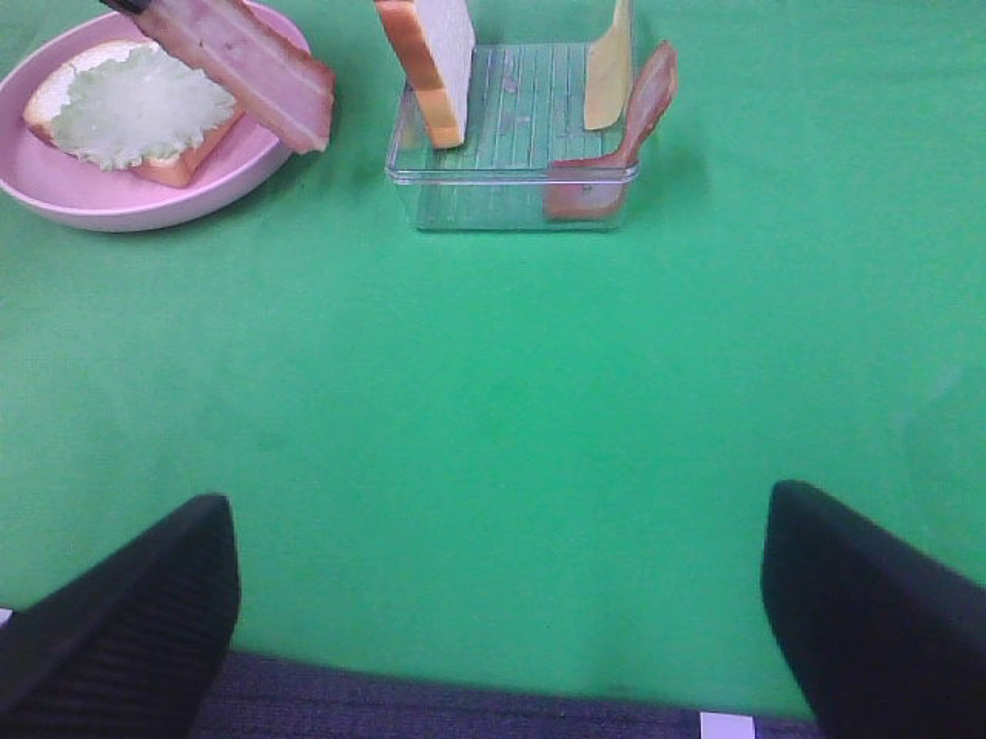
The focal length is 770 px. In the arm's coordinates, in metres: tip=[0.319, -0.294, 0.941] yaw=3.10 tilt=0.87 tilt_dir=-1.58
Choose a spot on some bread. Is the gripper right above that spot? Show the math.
Bread: pixel (429, 31)
Where the gripper would land: (502, 678)
Error right in the image ≈ -0.036 m
Error up in the image ≈ 0.318 m
Image right, in the arm's axes = (cos(yaw), sin(yaw)) = (cos(3.10), sin(3.10)) = (-0.999, 0.042)
Image up, in the arm's axes = (-sin(yaw), cos(yaw)) = (-0.042, -0.999)
Move = error right × image right + error up × image up = -0.036 × (-0.999, 0.042) + 0.318 × (-0.042, -0.999) = (0.023, -0.319) m
New position = tip + move = (0.319, -0.294) + (0.023, -0.319) = (0.342, -0.613) m
Distance to move = √(0.023² + (-0.319)²) = 0.320 m
Lined up (within 0.02 m)? 0.320 ≥ 0.02, so no
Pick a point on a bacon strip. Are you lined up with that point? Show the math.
Bacon strip: pixel (282, 85)
Where the gripper would land: (502, 678)
Error right in the image ≈ -0.111 m
Error up in the image ≈ 0.280 m
Image right, in the arm's axes = (cos(yaw), sin(yaw)) = (cos(3.10), sin(3.10)) = (-0.999, 0.042)
Image up, in the arm's axes = (-sin(yaw), cos(yaw)) = (-0.042, -0.999)
Move = error right × image right + error up × image up = -0.111 × (-0.999, 0.042) + 0.280 × (-0.042, -0.999) = (0.099, -0.284) m
New position = tip + move = (0.319, -0.294) + (0.099, -0.284) = (0.418, -0.578) m
Distance to move = √(0.099² + (-0.284)²) = 0.301 m
Lined up (within 0.02 m)? 0.301 ≥ 0.02, so no
